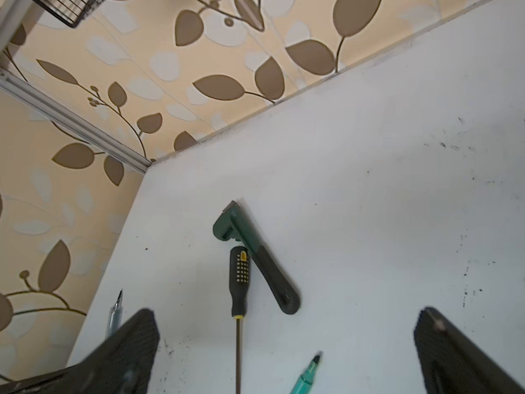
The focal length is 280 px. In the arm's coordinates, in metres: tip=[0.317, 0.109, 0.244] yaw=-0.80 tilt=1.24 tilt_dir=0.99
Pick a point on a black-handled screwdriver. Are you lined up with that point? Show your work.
Black-handled screwdriver: pixel (238, 261)
Where the gripper would land, going straight down: (432, 382)
Gap right in the image ≈ -0.217 m
Gap up in the image ≈ 0.145 m
Image right, in the arm's axes = (cos(yaw), sin(yaw)) = (cos(-0.80), sin(-0.80)) = (0.697, -0.717)
Image up, in the arm's axes = (-sin(yaw), cos(yaw)) = (0.717, 0.697)
Move = gap right * image right + gap up * image up = -0.217 * (0.697, -0.717) + 0.145 * (0.717, 0.697) = (-0.047, 0.257) m
Target = tip + move = (0.317, 0.109) + (-0.047, 0.257) = (0.270, 0.366) m
Distance to move = sqrt((-0.047)^2 + 0.257^2) = 0.261 m
Lined up (within 0.02 m)? 0.261 >= 0.02, so no
